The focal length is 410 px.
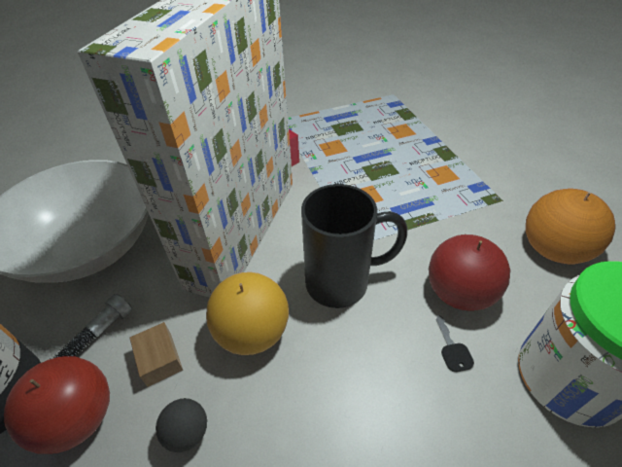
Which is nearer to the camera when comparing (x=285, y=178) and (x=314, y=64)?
(x=285, y=178)

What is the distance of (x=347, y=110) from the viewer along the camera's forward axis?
2.245ft

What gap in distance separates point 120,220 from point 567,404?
1.655 ft

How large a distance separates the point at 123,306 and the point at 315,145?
0.35m

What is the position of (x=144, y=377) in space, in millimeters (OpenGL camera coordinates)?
(-146, -126, -357)

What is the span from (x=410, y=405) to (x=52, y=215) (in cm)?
46.6

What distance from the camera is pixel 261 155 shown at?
43.2 centimetres

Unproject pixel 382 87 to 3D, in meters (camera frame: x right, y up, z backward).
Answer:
(0.129, 0.265, -0.736)

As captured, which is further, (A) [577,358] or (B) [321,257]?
(B) [321,257]

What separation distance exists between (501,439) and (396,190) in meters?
0.31

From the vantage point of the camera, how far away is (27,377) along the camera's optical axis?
12.32 inches

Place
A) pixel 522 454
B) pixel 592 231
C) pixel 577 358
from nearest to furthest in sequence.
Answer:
pixel 577 358 < pixel 522 454 < pixel 592 231

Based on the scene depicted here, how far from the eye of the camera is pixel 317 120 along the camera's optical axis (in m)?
0.67

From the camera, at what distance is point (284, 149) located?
1.621ft

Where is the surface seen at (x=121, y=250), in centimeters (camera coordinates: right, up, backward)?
(-19.9, -1.8, -42.7)

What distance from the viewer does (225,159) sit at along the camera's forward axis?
0.36 m

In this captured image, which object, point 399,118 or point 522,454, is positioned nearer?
point 522,454

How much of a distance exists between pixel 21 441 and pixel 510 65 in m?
0.90

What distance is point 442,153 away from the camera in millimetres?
597

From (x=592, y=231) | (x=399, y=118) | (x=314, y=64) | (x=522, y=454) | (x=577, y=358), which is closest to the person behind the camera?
(x=577, y=358)

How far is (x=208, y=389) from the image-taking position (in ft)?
1.21

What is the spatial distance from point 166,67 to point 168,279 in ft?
0.85

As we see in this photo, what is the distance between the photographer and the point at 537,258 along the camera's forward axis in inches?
18.14
